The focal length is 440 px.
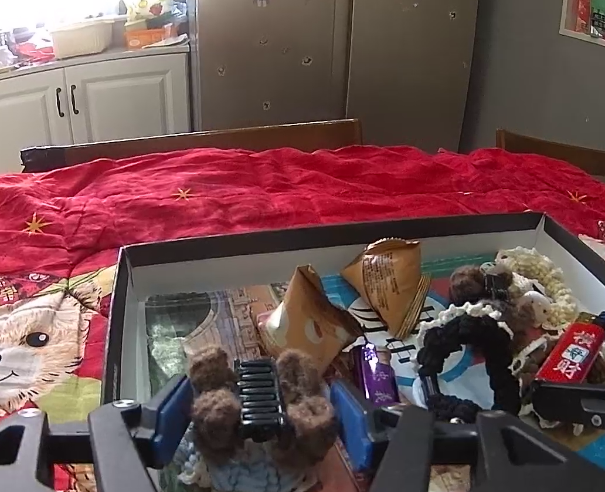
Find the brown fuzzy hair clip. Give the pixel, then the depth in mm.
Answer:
(259, 405), 140 mm

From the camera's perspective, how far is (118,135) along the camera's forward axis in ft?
4.913

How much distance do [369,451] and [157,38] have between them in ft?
5.631

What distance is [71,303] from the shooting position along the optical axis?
24.9cm

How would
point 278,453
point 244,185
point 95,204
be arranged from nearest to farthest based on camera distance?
point 278,453 < point 95,204 < point 244,185

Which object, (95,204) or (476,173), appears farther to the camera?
(476,173)

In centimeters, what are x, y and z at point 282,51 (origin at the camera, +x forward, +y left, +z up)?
(118.2, 4.8, 56.5)

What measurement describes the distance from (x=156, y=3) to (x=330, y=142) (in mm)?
1347

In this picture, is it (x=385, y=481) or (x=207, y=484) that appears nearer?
(x=385, y=481)

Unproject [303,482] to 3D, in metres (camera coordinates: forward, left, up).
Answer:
(0.152, -0.002, -0.091)

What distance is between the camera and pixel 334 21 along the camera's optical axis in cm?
117.4

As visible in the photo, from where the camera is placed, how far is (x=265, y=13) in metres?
1.112

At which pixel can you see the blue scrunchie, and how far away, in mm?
(254, 473), 146 mm

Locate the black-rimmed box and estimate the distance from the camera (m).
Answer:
[330,244], 0.275 m

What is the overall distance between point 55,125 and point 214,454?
1.625 metres

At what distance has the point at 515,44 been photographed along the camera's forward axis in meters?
1.215

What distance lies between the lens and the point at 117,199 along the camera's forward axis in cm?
36.0

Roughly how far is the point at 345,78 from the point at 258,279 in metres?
1.152

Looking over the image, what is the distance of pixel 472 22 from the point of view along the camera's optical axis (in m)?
1.276

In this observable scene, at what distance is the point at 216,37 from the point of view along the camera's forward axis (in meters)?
1.113
